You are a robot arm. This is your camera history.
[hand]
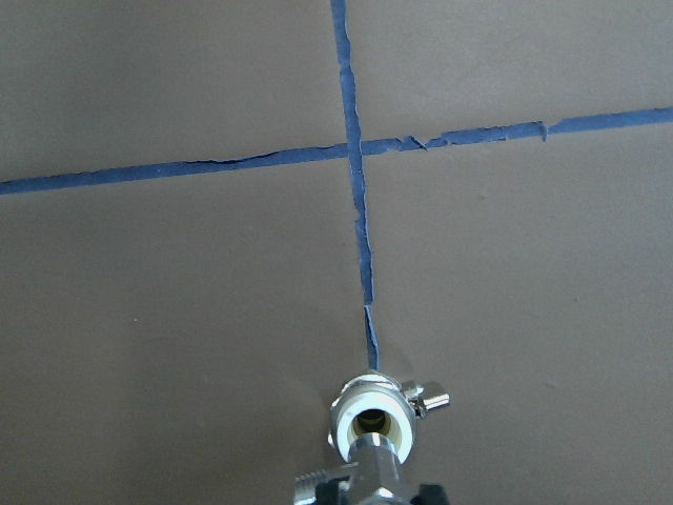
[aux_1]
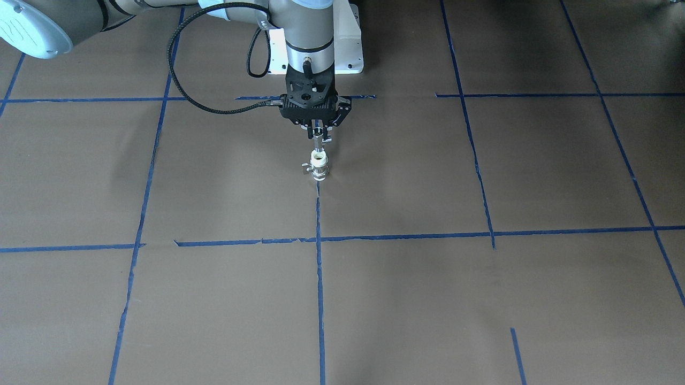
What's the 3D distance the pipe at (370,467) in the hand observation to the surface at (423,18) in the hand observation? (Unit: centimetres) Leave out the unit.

29

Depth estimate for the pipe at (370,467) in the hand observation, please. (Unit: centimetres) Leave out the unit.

18

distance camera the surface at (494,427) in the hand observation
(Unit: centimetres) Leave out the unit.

30

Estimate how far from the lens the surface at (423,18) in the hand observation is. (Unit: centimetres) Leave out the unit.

34

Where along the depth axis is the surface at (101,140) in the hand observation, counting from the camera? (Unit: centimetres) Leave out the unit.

34

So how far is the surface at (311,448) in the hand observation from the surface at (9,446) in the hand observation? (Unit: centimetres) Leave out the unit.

20

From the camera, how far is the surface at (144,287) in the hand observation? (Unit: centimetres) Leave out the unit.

33

